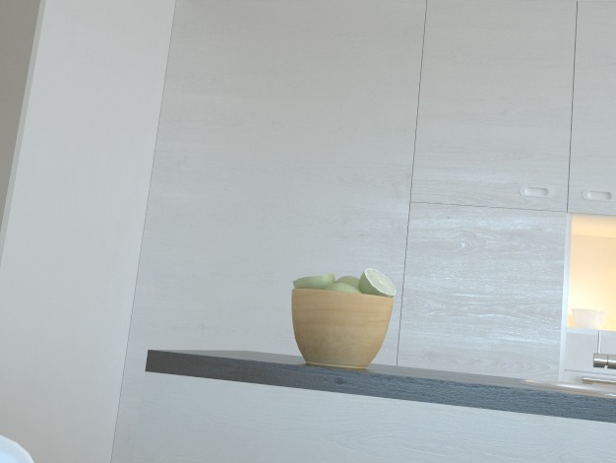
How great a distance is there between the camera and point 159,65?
3675 mm

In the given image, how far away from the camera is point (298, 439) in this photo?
158cm

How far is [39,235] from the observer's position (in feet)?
9.52

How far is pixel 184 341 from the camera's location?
3.55m

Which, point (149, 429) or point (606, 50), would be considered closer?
point (149, 429)

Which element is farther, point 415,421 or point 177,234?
point 177,234

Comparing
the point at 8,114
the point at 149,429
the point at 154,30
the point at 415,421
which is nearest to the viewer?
the point at 415,421

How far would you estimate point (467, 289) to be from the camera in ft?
10.9

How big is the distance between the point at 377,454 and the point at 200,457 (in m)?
0.32

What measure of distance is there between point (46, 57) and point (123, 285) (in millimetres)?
1040

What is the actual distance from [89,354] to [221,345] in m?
0.51

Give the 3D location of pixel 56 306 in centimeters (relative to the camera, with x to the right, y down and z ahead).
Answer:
(-86, 25, 305)

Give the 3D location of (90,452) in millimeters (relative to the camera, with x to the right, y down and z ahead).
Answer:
(-813, 823, 3382)

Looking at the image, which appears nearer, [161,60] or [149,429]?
[149,429]

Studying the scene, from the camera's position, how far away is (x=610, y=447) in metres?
1.45

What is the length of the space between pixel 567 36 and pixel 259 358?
218 centimetres

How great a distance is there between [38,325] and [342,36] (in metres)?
1.64

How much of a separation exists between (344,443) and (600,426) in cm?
44

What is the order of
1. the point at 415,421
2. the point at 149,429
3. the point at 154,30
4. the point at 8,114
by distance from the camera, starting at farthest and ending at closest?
the point at 8,114
the point at 154,30
the point at 149,429
the point at 415,421

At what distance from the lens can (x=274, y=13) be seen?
3.66 meters

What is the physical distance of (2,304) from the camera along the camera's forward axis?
274cm

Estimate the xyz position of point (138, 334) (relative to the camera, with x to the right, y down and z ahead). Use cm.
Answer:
(-68, 41, 360)

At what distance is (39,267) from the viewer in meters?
2.92
